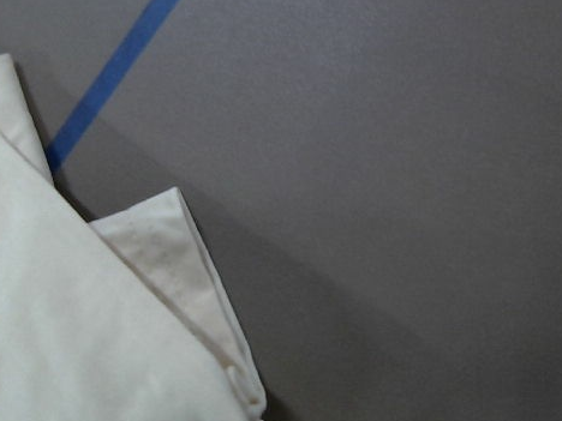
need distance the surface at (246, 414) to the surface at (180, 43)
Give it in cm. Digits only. 13.0
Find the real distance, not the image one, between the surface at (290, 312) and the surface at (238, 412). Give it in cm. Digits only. 3.5
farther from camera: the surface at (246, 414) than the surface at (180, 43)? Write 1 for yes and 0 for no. 0
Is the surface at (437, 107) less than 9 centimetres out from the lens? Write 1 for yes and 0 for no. 0
